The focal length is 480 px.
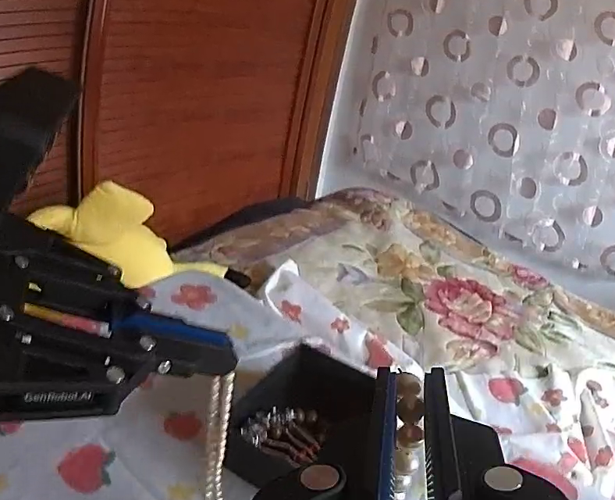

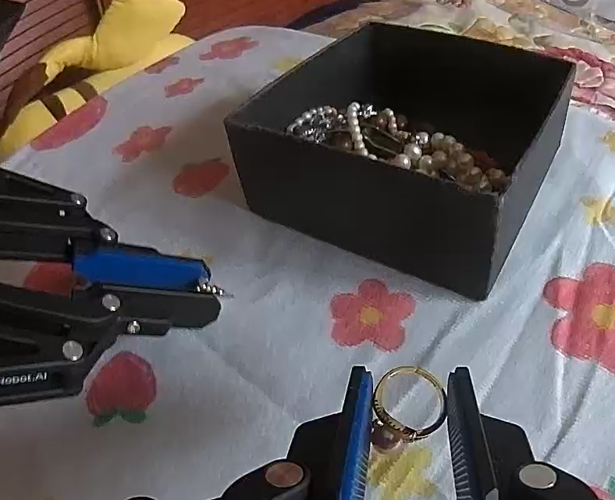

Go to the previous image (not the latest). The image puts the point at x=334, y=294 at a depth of 1.11m.
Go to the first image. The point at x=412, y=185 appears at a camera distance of 2.30m.
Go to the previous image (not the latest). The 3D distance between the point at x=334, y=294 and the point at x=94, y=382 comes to 0.97m.
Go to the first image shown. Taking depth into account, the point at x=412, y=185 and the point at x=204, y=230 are 1.31m apart.
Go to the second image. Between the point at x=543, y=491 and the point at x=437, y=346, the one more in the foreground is the point at x=543, y=491.
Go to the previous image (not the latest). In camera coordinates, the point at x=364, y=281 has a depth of 1.19m.
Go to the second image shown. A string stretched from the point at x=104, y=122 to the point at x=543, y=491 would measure 0.39m.
